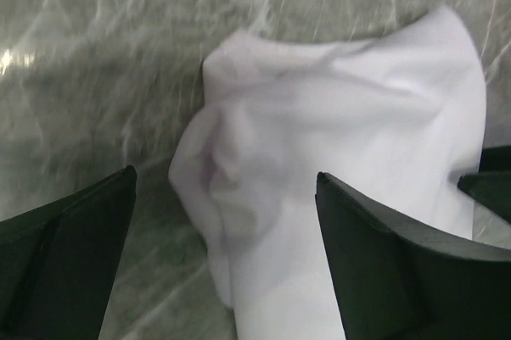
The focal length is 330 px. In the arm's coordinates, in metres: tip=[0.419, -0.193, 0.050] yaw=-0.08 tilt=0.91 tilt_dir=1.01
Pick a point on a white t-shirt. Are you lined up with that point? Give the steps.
White t-shirt: pixel (324, 146)
Going straight down, the gripper lands at: (222, 177)
Offset right in the image ≈ 0.067 m
Offset up in the image ≈ 0.009 m
Image right, in the arm's axes = (cos(yaw), sin(yaw)) = (cos(-0.08), sin(-0.08)) = (0.997, -0.080)
Image up, in the arm's axes = (-sin(yaw), cos(yaw)) = (0.080, 0.997)
Move = offset right × image right + offset up × image up = 0.067 × (0.997, -0.080) + 0.009 × (0.080, 0.997) = (0.068, 0.004) m
Goal = tip + move = (0.419, -0.193) + (0.068, 0.004) = (0.487, -0.189) m
Length of the move = √(0.068² + 0.004²) = 0.068 m
Lined up (within 0.02 m)? 0.068 ≥ 0.02, so no
